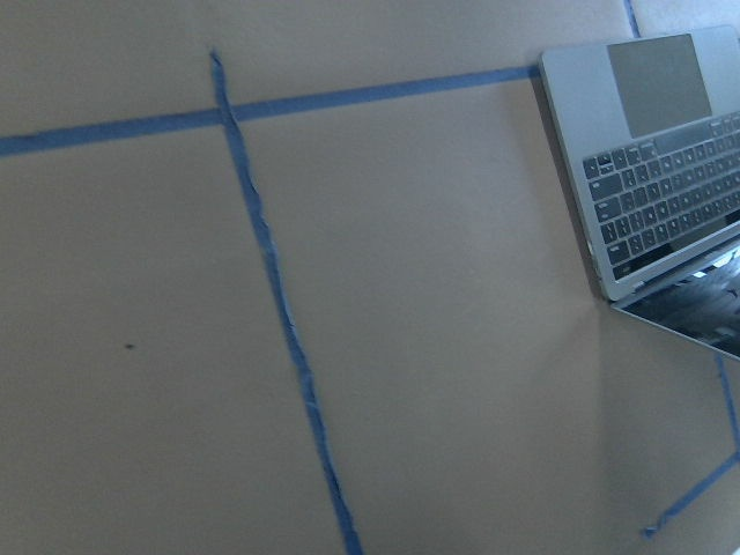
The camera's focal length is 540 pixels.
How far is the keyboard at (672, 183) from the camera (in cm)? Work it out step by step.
True size ≈ 10.2 cm
Endpoints: (658, 135), (691, 242)
Size in pixels = sqrt((691 - 658)^2 + (242 - 135)^2) = 112 px
Distance from the camera = focal length * true size / size in pixels = 540 * 10.2 / 112 = 49.2 cm
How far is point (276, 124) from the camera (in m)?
0.327
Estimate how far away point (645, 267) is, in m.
0.463
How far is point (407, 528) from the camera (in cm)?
34.4
